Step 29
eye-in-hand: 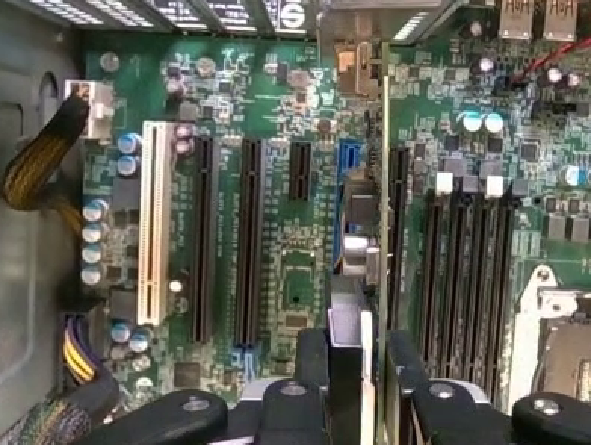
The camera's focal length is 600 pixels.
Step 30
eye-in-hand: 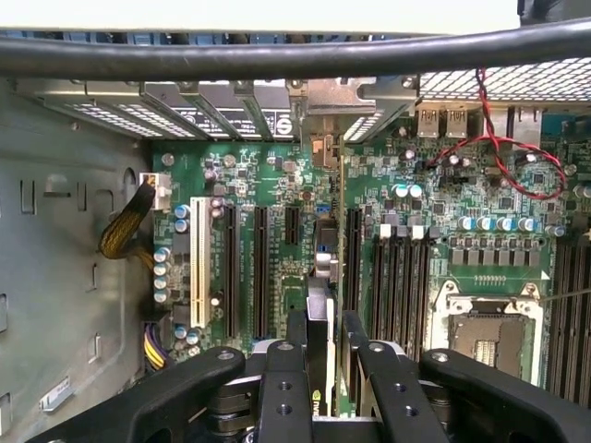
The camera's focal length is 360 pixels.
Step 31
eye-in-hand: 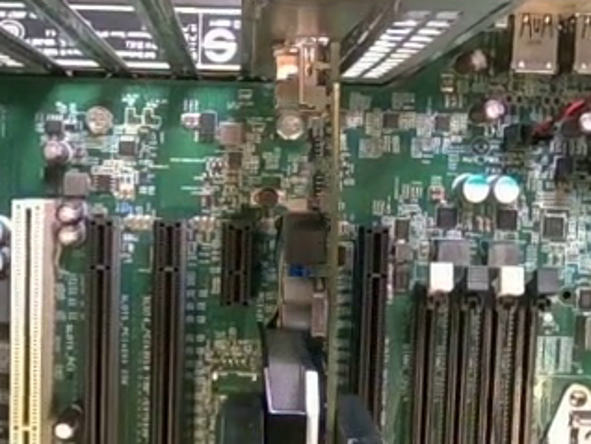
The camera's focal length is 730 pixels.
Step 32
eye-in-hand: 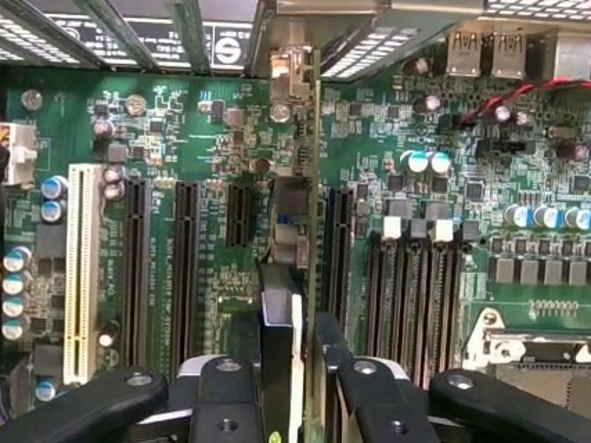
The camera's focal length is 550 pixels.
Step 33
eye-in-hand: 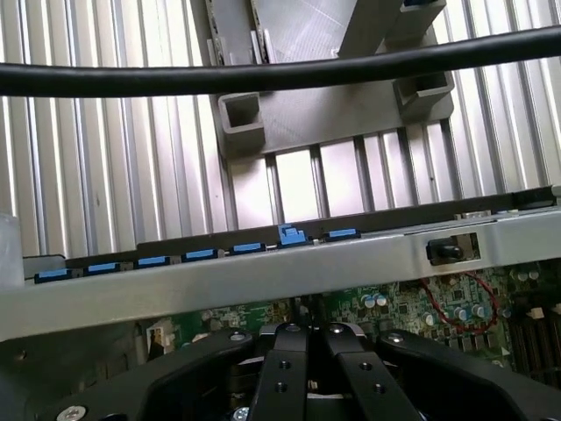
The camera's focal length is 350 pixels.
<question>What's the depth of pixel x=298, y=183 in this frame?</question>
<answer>298 mm</answer>
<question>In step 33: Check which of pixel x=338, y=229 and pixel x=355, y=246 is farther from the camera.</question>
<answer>Pixel x=338, y=229</answer>
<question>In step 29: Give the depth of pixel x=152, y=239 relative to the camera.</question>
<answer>252 mm</answer>
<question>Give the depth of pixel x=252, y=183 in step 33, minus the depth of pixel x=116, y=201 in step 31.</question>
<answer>74 mm</answer>
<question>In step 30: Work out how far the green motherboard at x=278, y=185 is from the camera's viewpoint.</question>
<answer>245 mm</answer>
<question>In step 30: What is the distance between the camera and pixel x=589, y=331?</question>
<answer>246 mm</answer>
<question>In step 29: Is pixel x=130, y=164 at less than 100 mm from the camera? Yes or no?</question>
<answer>No</answer>
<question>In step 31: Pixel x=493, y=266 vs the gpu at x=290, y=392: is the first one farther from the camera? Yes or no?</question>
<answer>Yes</answer>
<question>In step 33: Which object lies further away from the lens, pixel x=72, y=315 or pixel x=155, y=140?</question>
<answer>Pixel x=155, y=140</answer>
